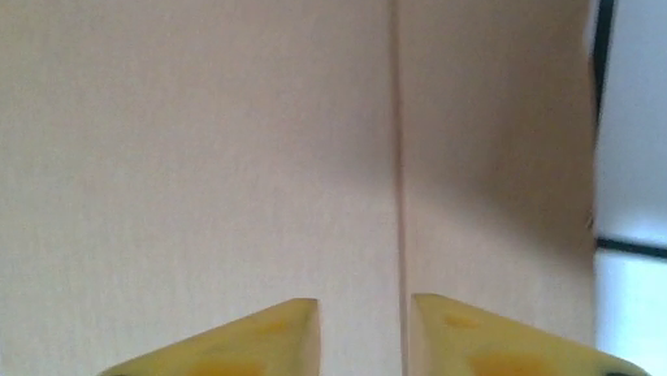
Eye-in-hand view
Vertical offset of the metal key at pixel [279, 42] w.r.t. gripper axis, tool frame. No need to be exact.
I can't spot any metal key.
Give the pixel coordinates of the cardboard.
[198, 77]
